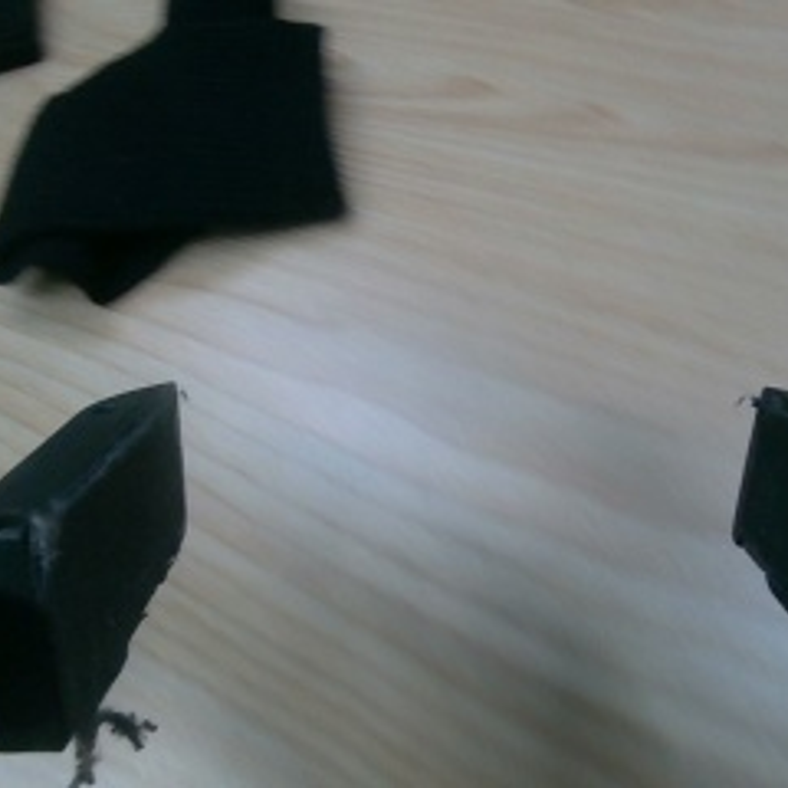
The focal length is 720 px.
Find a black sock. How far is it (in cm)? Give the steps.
Location: (175, 155)
Endpoints: (3, 202), (324, 83)
Apparent size = sqrt((324 - 3)^2 + (202 - 83)^2) = 342 px
Physical size ≈ 9.4 cm
Distance from the camera = focal length * physical size / apparent size = 720 * 9.4 / 342 = 19.8 cm
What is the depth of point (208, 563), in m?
0.15
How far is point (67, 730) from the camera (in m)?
0.07
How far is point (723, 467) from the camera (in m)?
0.14
